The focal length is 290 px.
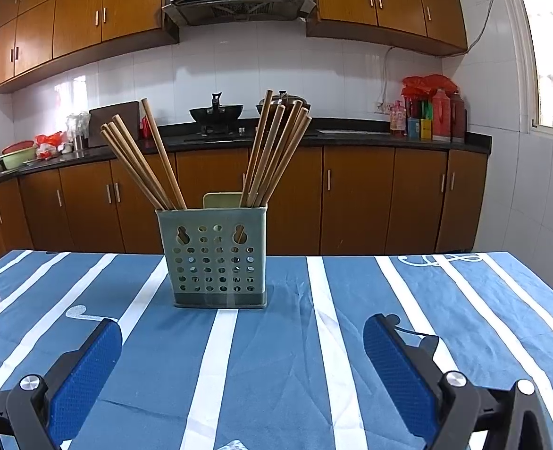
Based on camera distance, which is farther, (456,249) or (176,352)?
(456,249)

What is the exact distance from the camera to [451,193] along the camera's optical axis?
156.5 centimetres

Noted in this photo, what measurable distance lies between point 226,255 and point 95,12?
192.2 cm

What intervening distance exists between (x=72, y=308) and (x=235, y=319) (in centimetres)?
25.0

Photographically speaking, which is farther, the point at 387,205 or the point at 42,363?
the point at 387,205

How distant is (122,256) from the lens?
505 millimetres

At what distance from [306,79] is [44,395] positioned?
207.7cm

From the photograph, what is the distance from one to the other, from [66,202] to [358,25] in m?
2.069

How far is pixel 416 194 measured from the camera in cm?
156.1

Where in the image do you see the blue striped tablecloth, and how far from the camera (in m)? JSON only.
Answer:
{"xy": [291, 354], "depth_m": 0.301}

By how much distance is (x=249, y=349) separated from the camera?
1.003 ft

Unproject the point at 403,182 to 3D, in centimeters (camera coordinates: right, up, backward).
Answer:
(72.4, 24.4, -153.1)

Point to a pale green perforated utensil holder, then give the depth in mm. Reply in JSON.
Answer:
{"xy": [214, 257], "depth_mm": 350}

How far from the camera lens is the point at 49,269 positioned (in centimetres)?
43.9

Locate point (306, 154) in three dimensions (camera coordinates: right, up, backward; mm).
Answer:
(156, 356, -1449)

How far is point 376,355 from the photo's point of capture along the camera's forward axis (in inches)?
4.02

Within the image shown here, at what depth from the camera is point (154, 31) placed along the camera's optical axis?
1.349 m

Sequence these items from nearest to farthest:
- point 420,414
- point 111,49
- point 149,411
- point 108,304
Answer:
point 420,414 < point 149,411 < point 108,304 < point 111,49

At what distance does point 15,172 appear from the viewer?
128.3 cm
